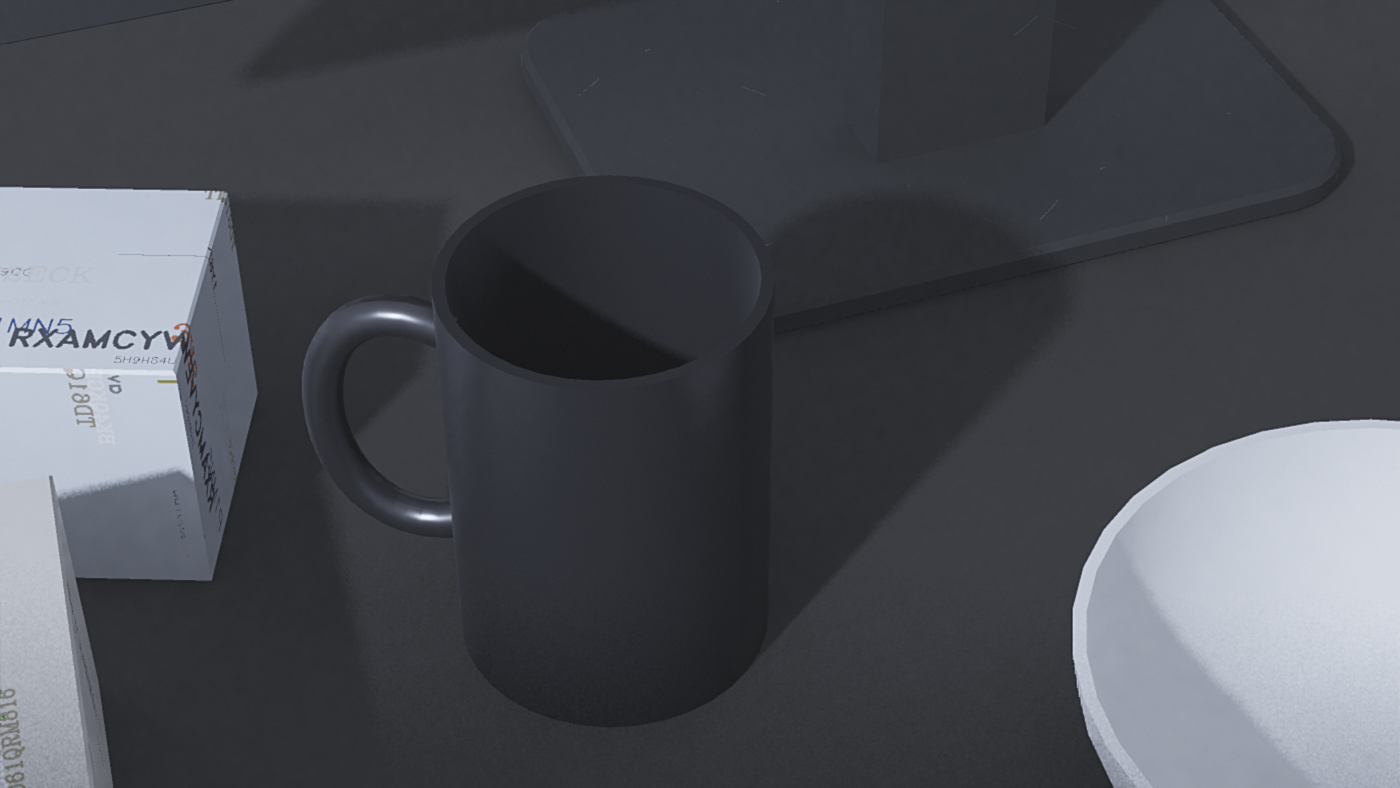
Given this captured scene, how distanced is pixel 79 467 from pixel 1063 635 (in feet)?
0.81

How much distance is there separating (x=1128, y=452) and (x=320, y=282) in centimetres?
23.7

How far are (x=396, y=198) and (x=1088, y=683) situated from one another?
1.018 ft

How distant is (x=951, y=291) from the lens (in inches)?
30.25

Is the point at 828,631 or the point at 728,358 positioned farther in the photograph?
the point at 828,631

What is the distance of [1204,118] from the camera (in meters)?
0.82

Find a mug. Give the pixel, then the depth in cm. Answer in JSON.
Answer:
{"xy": [588, 475], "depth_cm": 59.2}

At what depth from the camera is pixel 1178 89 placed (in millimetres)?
830

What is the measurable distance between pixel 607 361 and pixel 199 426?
4.03 inches

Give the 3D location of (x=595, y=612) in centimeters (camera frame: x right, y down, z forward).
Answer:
(-2.4, 5.1, 62.1)

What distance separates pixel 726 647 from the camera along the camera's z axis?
0.65 metres

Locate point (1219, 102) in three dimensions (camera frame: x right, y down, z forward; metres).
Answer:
(0.160, -0.090, 0.825)

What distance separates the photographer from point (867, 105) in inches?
31.41

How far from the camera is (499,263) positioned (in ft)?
2.08

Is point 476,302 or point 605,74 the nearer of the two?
point 476,302

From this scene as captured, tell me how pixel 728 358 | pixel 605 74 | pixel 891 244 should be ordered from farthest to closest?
pixel 605 74
pixel 891 244
pixel 728 358

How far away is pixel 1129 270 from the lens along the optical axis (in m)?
0.78

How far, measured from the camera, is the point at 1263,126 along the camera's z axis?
2.675ft
